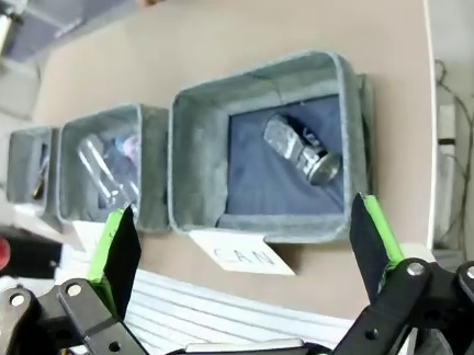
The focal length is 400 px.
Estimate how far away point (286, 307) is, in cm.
51.0
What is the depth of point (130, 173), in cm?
80.9
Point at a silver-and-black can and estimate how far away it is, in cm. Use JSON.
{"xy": [286, 134], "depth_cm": 53.0}
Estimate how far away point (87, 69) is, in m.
1.075
